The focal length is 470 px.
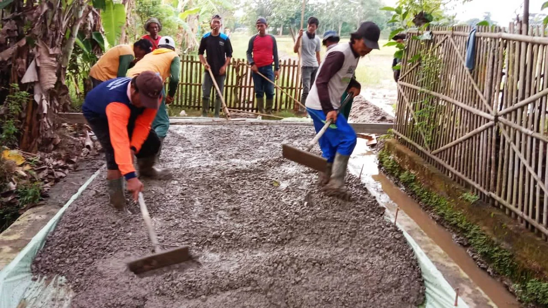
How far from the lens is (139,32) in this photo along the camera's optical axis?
12914 millimetres

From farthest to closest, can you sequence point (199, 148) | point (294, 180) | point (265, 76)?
point (265, 76)
point (199, 148)
point (294, 180)

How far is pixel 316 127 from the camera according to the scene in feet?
14.7

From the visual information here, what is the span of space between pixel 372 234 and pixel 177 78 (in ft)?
8.90

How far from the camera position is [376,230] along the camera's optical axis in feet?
12.1

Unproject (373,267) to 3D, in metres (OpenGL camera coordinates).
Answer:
(0.67, -0.76, -3.17)

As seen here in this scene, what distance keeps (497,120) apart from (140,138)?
2907 mm

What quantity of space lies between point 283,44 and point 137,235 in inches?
618

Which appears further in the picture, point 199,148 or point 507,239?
point 199,148

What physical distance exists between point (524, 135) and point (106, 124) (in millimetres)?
3171

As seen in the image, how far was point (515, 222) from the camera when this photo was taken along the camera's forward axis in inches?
145

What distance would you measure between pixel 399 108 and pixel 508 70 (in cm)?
217

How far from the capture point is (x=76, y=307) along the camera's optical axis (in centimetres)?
272

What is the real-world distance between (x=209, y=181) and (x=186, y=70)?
4979 millimetres

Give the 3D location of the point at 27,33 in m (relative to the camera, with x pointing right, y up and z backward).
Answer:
(-2.60, 1.27, -4.98)

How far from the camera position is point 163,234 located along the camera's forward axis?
3.50 meters

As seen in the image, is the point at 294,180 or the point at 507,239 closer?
the point at 507,239

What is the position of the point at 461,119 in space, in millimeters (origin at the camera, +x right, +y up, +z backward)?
(1809, 335, -4566)

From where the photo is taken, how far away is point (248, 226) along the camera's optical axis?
368 centimetres

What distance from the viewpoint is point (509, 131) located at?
12.4ft

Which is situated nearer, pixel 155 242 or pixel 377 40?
pixel 155 242

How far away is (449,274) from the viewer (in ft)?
10.9

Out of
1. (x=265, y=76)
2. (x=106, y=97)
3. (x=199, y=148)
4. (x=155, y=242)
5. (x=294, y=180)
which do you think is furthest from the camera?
(x=265, y=76)
